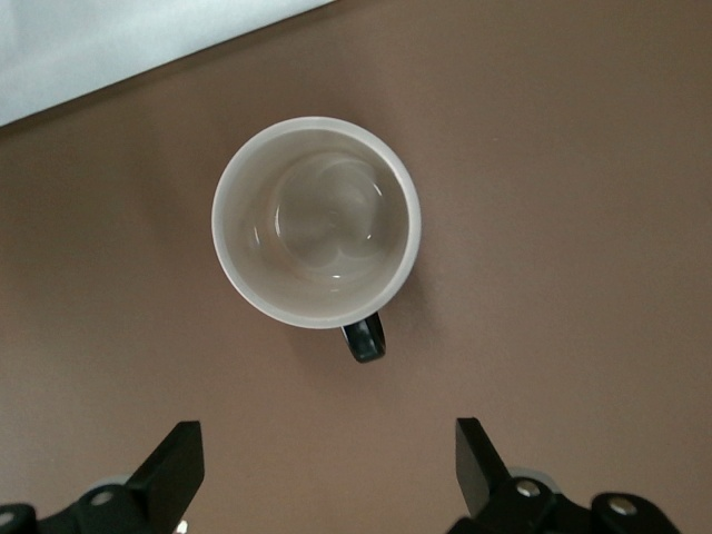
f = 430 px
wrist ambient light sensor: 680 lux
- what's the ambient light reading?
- 680 lux
- Which is at less depth: the spot at (638, 226) or the dark handle at pixel (365, 338)?
- the dark handle at pixel (365, 338)
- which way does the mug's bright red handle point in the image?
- The handle is black, not red, and it points toward the bottom of the image.
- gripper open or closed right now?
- The gripper is open, with its two jaws spread well apart.
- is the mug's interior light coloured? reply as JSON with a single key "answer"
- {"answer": "yes"}
